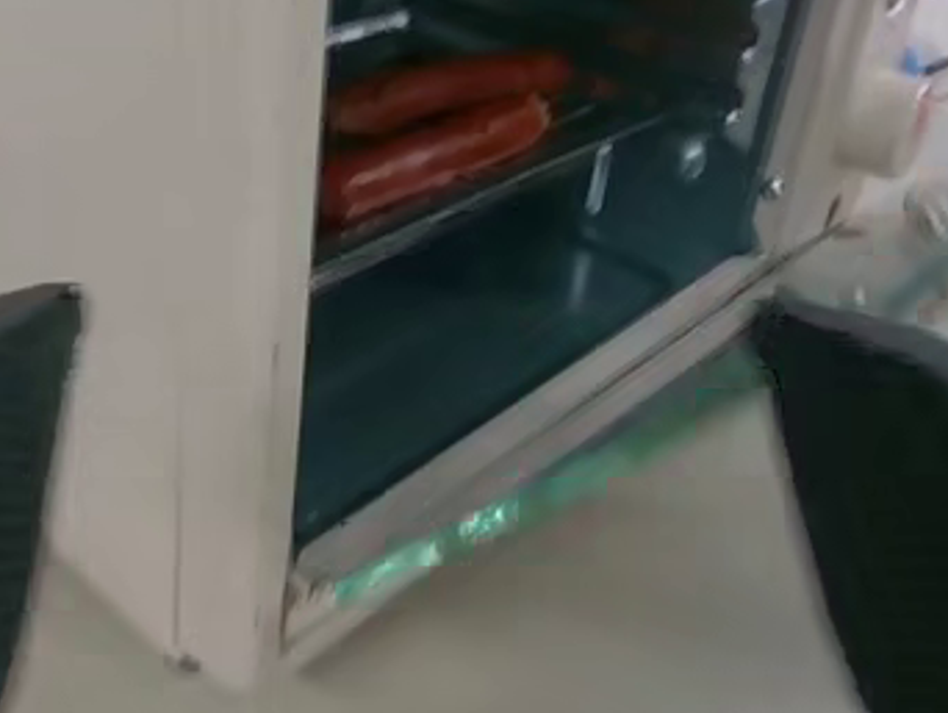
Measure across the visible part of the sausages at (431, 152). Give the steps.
Physical size ≈ 2.2 cm
Endpoints: (422, 126), (445, 191)
Size in pixels = √((445 - 422)² + (191 - 126)²) = 69 px
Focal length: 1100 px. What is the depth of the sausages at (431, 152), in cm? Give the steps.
Depth = focal length × physical size / size in pixels = 1100 × 2.2 / 69 = 35.1 cm
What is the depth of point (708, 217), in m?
0.42
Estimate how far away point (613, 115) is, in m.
0.40
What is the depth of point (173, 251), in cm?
19.5
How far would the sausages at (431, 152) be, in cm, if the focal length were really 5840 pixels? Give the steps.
Depth = focal length × physical size / size in pixels = 5840 × 2.2 / 69 = 186.2 cm
